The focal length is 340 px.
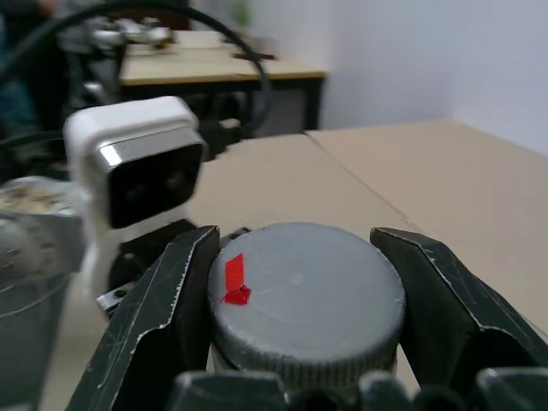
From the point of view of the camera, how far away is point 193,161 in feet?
0.470

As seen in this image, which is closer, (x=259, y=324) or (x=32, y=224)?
(x=259, y=324)

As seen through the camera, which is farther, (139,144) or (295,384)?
(139,144)

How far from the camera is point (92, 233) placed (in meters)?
0.142

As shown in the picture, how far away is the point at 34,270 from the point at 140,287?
191mm

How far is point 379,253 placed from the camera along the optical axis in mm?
87

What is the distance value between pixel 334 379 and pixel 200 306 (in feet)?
0.102

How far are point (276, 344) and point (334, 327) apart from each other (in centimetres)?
1.3

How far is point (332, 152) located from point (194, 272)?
56.5 cm

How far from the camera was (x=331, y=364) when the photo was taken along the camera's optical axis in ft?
0.210

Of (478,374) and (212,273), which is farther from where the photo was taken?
(212,273)

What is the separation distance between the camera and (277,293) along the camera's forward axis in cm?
7.6

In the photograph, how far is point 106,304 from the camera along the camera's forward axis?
0.146 m

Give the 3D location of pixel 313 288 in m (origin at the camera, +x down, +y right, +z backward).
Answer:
(0.019, 0.010, -0.077)

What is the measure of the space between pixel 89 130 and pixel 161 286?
0.081 meters

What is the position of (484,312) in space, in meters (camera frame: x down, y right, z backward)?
(0.019, 0.039, -0.060)

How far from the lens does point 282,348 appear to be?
66 millimetres

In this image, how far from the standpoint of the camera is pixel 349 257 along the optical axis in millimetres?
85

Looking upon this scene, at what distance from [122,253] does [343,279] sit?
11.2 centimetres

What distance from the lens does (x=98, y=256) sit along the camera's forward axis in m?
0.148

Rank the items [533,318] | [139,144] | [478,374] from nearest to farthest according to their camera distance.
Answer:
[478,374] → [139,144] → [533,318]

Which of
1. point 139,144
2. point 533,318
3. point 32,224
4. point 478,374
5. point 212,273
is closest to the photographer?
point 478,374

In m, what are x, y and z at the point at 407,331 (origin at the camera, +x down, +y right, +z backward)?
(0.029, 0.032, -0.077)
